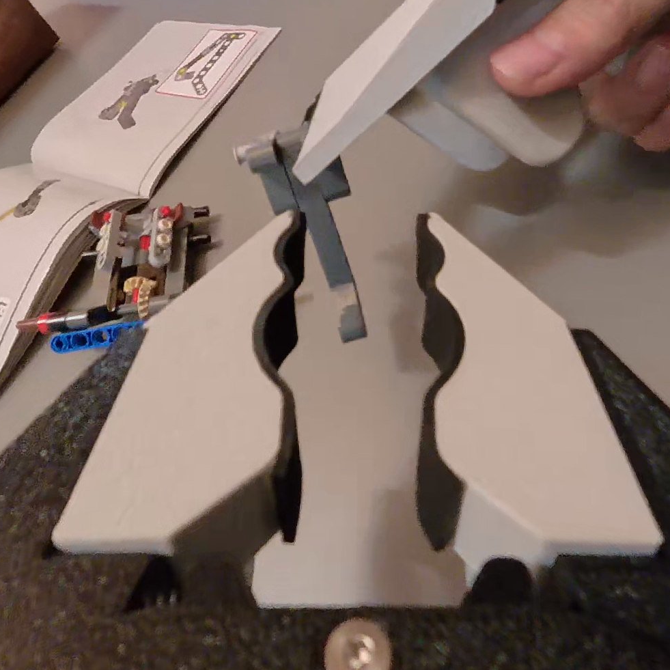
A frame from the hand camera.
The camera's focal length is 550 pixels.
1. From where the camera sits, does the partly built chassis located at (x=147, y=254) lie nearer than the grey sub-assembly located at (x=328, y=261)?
no
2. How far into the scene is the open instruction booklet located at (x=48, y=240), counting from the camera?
0.258 m
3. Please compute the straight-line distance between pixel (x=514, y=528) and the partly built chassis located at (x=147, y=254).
0.215 m
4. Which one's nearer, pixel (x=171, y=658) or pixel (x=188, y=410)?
pixel (x=171, y=658)
